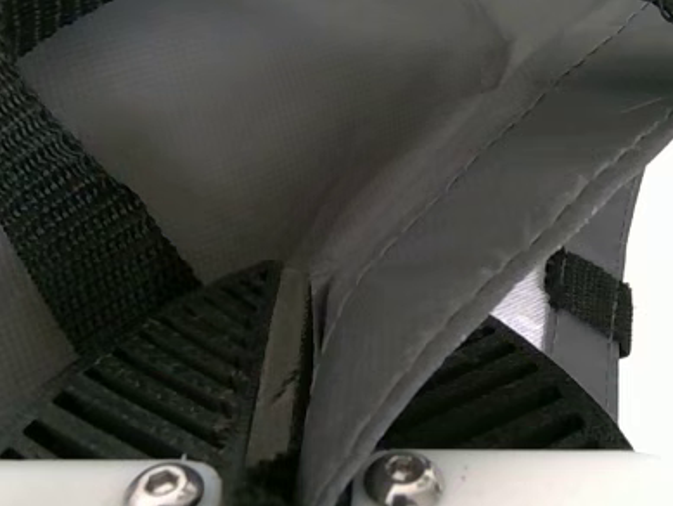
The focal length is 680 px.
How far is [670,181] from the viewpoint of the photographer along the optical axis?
42.9 cm

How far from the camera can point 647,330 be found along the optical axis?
0.395m

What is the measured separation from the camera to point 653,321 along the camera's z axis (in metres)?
0.398

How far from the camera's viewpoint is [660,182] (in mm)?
426

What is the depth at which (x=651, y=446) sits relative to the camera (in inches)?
14.90
